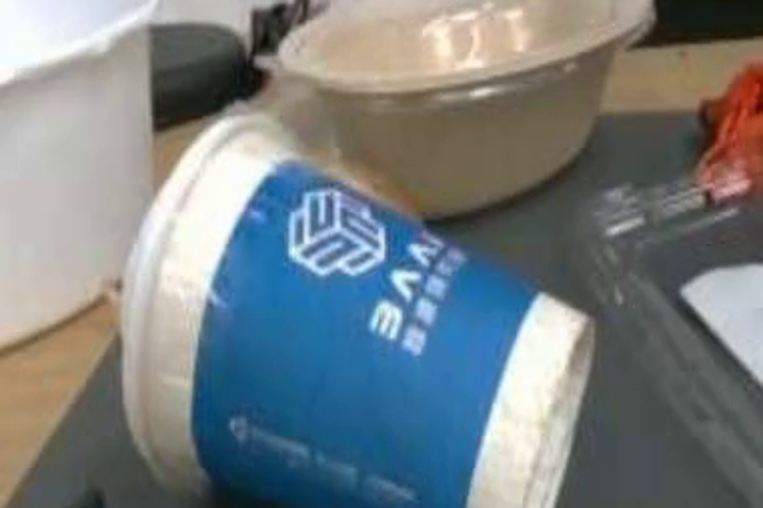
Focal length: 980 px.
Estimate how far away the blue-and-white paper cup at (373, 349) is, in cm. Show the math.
Real size ≈ 13.2 cm
Edges: (126, 272), (577, 414)
Apparent size = √((577 - 126)² + (414 - 272)²) = 473 px
Depth = focal length × real size / apparent size = 980 × 13.2 / 473 = 27.3 cm
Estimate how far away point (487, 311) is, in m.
0.265
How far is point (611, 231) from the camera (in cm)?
42.3
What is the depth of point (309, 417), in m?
0.263
